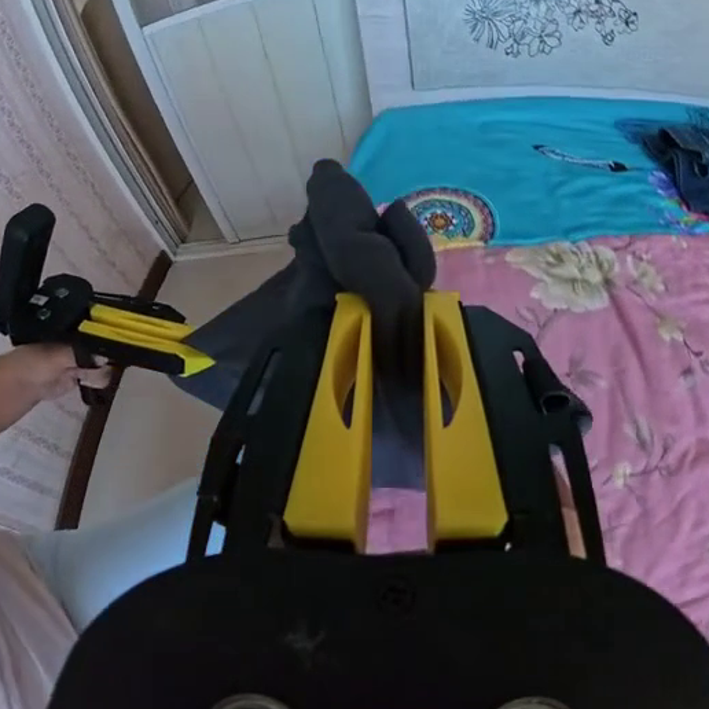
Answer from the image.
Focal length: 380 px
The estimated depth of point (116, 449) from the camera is 125.0 cm.
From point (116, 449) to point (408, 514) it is 126.0 cm.
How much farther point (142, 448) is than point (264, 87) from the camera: 25.5 cm.
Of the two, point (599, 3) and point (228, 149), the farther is point (228, 149).
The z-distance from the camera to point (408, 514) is 40.9 cm.
